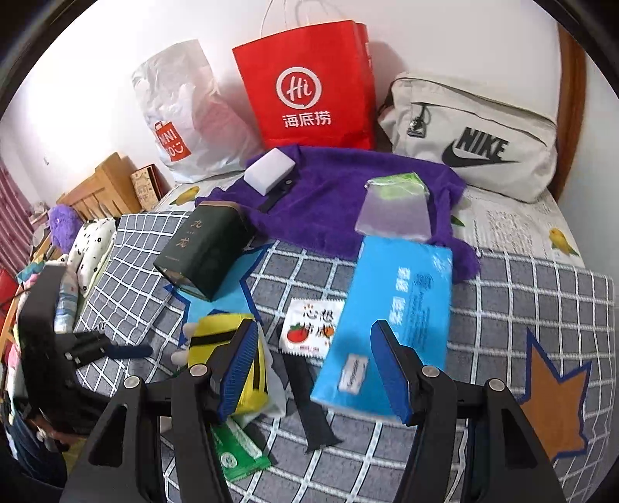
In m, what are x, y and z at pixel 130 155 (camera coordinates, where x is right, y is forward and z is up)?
(-0.752, 0.681, 0.441)

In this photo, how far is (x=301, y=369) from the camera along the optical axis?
8.12 inches

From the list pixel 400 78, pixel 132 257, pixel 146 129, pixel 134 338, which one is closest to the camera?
pixel 134 338

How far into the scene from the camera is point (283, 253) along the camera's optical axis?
0.302 m

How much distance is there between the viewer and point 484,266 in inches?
8.97

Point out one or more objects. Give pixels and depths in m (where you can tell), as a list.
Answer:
- white sponge (269, 170): 0.375 m
- black strap (310, 402)
- grey checked cover (522, 286)

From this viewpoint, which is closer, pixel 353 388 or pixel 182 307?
pixel 353 388

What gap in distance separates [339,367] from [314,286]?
124 mm

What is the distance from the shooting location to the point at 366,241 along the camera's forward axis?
8.65 inches

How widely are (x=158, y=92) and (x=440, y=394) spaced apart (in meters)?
0.558

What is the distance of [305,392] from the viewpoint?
0.190 m

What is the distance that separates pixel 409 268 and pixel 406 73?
0.352 metres

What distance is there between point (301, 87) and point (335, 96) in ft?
0.205

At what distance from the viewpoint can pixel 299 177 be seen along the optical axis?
406 millimetres

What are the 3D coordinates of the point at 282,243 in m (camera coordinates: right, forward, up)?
(-0.043, 0.313, 0.026)

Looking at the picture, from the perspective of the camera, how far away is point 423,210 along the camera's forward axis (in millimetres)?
270

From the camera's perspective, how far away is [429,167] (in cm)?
32.8

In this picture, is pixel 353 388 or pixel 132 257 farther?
pixel 132 257
